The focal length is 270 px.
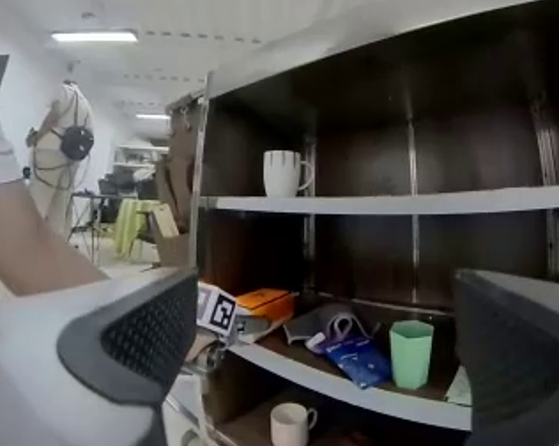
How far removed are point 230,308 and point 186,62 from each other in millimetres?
4368

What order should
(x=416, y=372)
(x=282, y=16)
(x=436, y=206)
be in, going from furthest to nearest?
(x=282, y=16)
(x=416, y=372)
(x=436, y=206)

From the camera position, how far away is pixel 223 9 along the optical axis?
95.08 inches

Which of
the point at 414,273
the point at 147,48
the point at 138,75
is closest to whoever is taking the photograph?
the point at 414,273

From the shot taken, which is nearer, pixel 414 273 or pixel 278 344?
pixel 278 344

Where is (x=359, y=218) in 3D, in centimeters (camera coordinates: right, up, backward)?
(24.6, 0.6, -81.6)

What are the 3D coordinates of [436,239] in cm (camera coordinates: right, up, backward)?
(41.3, -6.6, -66.3)

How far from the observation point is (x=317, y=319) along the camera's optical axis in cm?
59.9

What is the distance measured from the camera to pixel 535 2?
6.07 inches

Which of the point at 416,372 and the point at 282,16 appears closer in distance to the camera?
the point at 416,372

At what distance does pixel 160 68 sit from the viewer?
3894 mm

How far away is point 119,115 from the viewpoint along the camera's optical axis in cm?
480.0

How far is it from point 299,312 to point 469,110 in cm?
70.0

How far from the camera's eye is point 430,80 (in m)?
0.404

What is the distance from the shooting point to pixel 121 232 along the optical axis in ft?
11.220

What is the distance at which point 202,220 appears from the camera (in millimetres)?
620

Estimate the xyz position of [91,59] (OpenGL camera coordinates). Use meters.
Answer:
(-3.336, 2.451, -3.574)

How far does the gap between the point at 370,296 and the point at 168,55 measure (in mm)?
4281

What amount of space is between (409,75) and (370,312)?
0.599 metres

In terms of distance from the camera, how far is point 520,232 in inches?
20.09

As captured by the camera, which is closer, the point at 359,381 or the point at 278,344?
the point at 359,381

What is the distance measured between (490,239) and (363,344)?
1.331ft

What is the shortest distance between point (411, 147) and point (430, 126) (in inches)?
3.25
